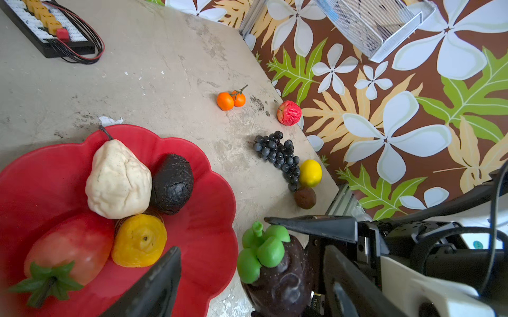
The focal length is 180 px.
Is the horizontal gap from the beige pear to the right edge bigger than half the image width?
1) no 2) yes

2) yes

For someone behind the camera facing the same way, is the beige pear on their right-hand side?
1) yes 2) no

2) no

